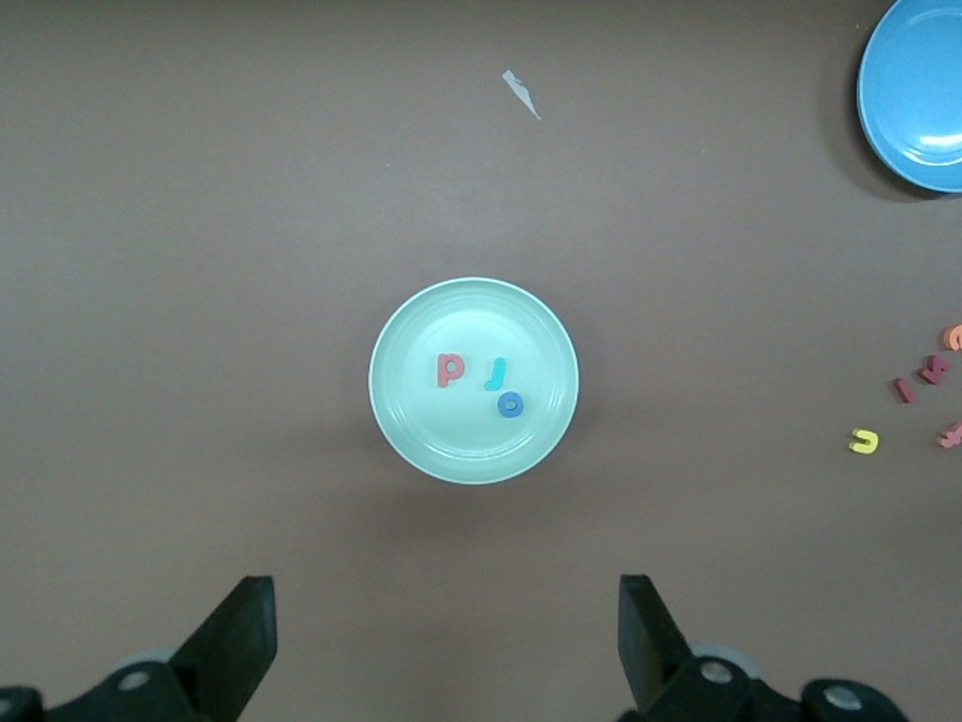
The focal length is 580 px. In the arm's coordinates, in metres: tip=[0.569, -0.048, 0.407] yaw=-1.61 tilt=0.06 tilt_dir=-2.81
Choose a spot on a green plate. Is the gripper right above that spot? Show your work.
Green plate: pixel (472, 382)
Going straight down, the gripper lands at: (466, 371)
Offset right in the image ≈ 0.006 m
Offset up in the image ≈ -0.011 m
Image right, in the arm's axes = (cos(yaw), sin(yaw)) = (cos(-1.61), sin(-1.61)) = (-0.039, -0.999)
Image up, in the arm's axes = (-sin(yaw), cos(yaw)) = (0.999, -0.039)
Move = offset right × image right + offset up × image up = 0.006 × (-0.039, -0.999) + (-0.011) × (0.999, -0.039) = (-0.011, -0.006) m
Goal = tip + move = (0.569, -0.048) + (-0.011, -0.006) = (0.558, -0.054) m
Distance to move = √((-0.011)² + (-0.006)²) = 0.013 m
Lined up (within 0.02 m)? 0.013 < 0.02, so yes
